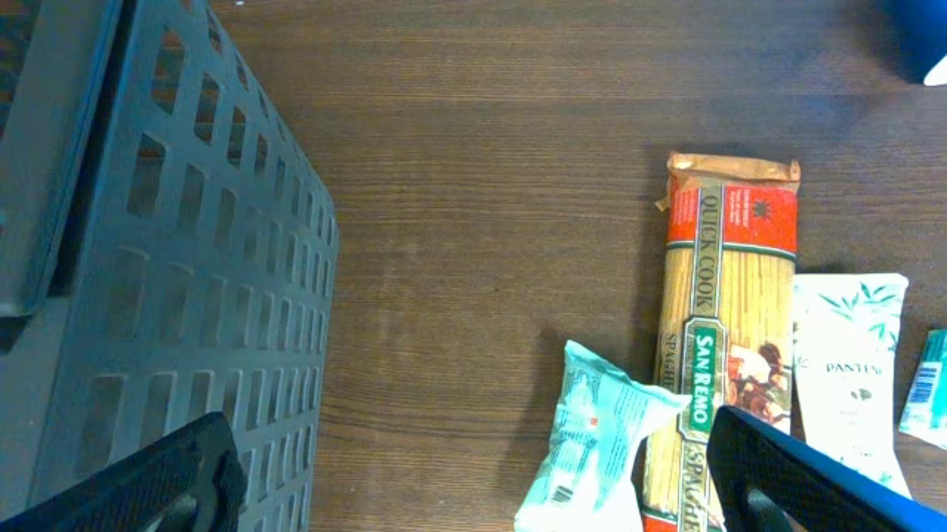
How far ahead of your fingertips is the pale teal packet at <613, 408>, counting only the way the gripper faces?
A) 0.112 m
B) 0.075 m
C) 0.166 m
C)
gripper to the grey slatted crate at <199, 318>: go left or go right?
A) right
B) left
B)
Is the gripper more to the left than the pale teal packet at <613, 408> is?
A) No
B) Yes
B)
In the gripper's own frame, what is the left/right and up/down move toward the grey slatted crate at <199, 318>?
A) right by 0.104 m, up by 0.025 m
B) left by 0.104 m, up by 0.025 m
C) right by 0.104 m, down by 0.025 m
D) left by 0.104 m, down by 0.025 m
D)
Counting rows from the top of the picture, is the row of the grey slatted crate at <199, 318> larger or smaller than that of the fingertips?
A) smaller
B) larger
A)
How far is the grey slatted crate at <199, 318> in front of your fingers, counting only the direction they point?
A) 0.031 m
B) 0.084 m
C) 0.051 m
B)
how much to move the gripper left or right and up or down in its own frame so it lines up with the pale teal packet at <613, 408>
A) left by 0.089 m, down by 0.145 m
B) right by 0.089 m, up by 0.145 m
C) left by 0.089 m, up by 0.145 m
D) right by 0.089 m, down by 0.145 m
D)
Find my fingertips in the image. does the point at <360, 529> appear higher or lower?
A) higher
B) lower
B)
